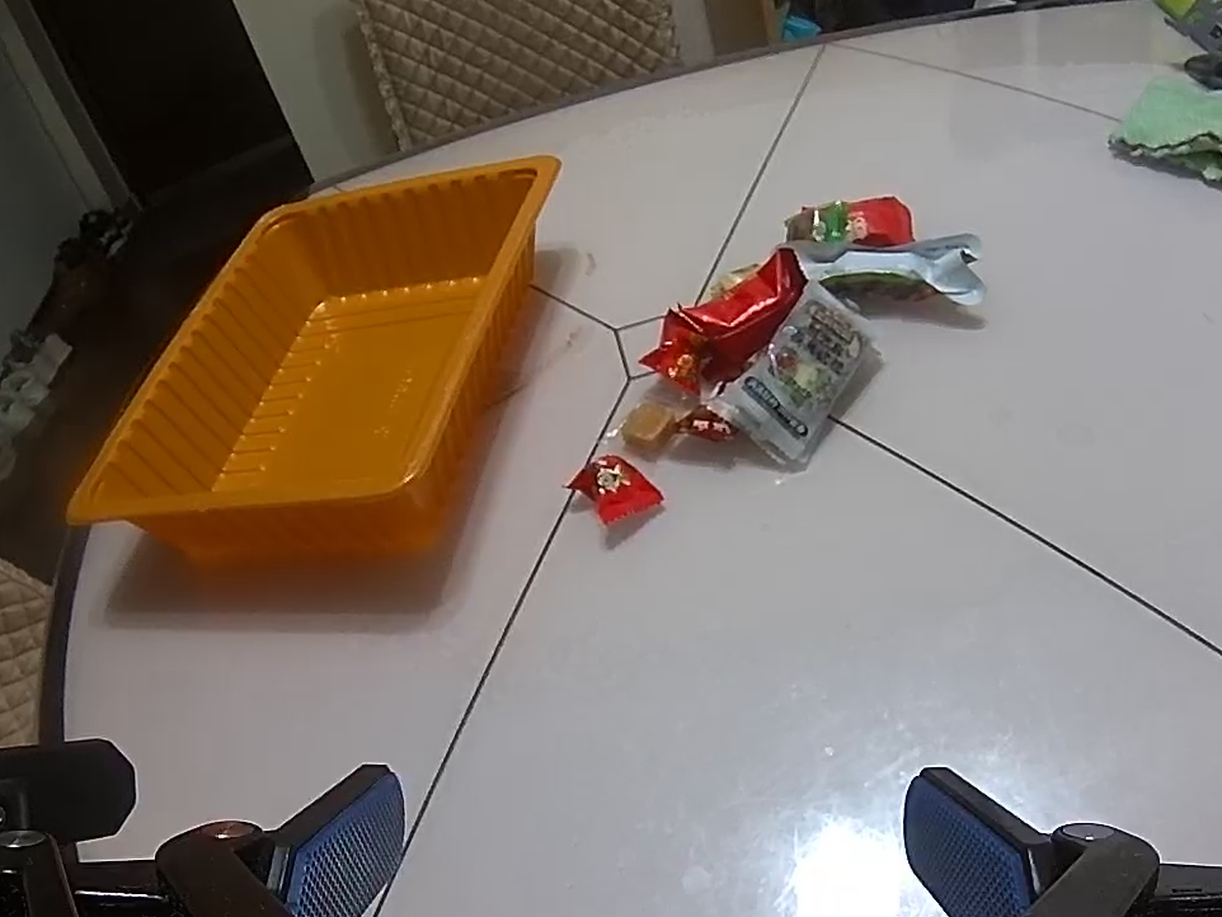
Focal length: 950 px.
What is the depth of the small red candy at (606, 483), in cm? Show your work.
Actual span ≈ 3.5 cm
Edge pixels: (586, 463), (642, 519)
Span in the image = sqrt((642 - 586)^2 + (519 - 463)^2) = 79 px
Depth = focal length * actual span / span in the image = 950 * 3.5 / 79 = 42.1 cm
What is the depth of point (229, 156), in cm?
284.6
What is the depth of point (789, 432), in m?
0.413
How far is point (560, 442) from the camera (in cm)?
46.5
